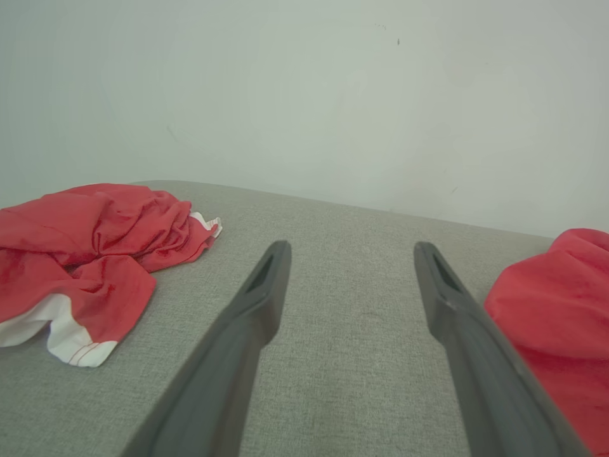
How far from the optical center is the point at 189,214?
13.78 inches

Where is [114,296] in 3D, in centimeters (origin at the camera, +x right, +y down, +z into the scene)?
(-14.7, 5.3, 24.9)

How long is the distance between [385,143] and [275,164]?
0.231 meters

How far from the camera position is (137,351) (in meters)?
0.220

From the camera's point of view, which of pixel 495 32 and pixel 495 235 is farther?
pixel 495 32

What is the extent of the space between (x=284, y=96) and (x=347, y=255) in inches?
15.53

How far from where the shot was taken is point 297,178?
665 millimetres

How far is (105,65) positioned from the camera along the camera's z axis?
2.010 feet

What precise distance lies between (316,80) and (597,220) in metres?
0.701

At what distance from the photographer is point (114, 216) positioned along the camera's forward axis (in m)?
0.298

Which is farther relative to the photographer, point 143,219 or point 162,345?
point 143,219

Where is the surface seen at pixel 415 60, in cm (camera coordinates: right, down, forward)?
(20.3, -30.6, 54.3)

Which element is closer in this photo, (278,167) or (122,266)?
(122,266)

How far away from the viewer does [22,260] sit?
0.793 ft

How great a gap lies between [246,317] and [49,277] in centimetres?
23.9

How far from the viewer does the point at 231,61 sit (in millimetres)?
584

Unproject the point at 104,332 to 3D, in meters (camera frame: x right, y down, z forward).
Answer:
(-0.140, 0.074, 0.225)

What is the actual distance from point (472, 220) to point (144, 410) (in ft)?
2.241

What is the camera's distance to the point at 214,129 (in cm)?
64.1

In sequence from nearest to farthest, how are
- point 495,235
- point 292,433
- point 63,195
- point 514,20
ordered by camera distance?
point 292,433
point 63,195
point 495,235
point 514,20

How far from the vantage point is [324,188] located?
669 mm

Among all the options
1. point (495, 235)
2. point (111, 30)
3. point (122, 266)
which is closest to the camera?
point (122, 266)

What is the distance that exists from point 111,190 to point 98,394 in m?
0.227
